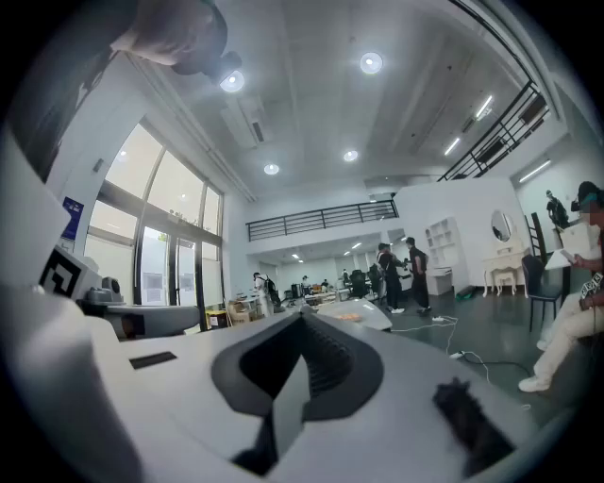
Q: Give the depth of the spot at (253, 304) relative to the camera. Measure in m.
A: 4.05
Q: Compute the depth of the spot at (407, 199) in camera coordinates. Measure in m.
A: 3.93
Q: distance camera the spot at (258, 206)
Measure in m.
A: 5.59
